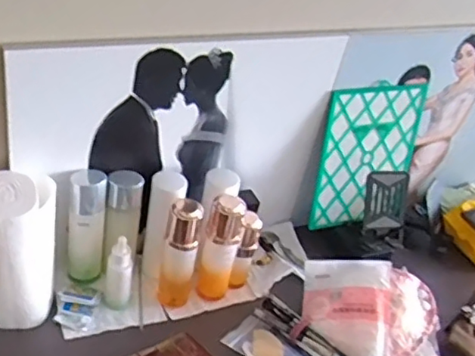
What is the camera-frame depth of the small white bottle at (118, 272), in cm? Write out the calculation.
Edges: (123, 235), (116, 309)
True size parallel to the image plane ≈ 9.6 cm
Apparent size = sqrt((123 - 116)^2 + (309 - 235)^2) = 74 px
Focal length ≈ 590 px
Distance from the camera = focal length * true size / apparent size = 590 * 9.6 / 74 = 76.5 cm
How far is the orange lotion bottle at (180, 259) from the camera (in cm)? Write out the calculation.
Edges: (188, 198), (170, 308)
True size parallel to the image plane ≈ 14.7 cm
Apparent size = sqrt((188 - 170)^2 + (308 - 198)^2) = 111 px
Distance from the camera = focal length * true size / apparent size = 590 * 14.7 / 111 = 78.1 cm
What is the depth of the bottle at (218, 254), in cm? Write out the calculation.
Edges: (233, 195), (206, 300)
True size parallel to the image plane ≈ 14.5 cm
Apparent size = sqrt((233 - 206)^2 + (300 - 195)^2) = 108 px
Distance from the camera = focal length * true size / apparent size = 590 * 14.5 / 108 = 79.2 cm
